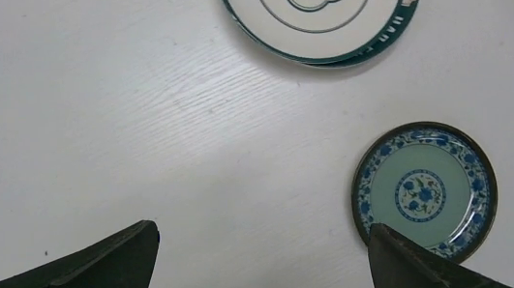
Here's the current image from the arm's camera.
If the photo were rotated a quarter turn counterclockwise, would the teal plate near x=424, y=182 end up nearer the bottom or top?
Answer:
top
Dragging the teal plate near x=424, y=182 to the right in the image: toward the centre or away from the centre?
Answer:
away from the centre
